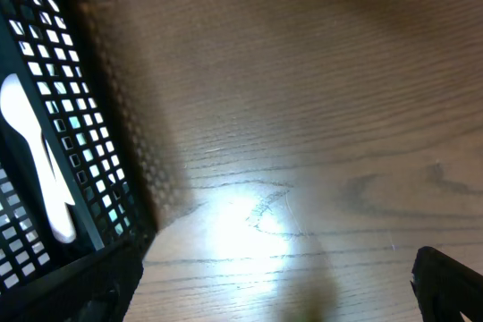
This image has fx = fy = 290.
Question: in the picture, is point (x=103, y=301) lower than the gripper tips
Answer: yes

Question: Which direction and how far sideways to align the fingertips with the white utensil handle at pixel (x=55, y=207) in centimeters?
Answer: 20.5 left

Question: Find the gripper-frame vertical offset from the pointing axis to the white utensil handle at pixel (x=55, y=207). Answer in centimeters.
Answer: 8.1 down

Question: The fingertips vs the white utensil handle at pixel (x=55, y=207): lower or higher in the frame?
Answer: lower

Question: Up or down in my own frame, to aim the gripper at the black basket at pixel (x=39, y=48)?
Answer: up

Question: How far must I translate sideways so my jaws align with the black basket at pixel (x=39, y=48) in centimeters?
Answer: 15.3 left

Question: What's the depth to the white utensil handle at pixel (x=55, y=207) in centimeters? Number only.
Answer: 26.9

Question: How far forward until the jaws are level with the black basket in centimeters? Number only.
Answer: 12.7

